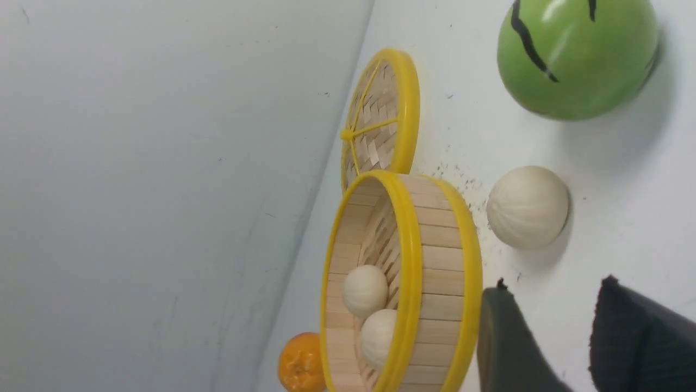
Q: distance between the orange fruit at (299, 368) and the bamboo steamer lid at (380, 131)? 325 millimeters
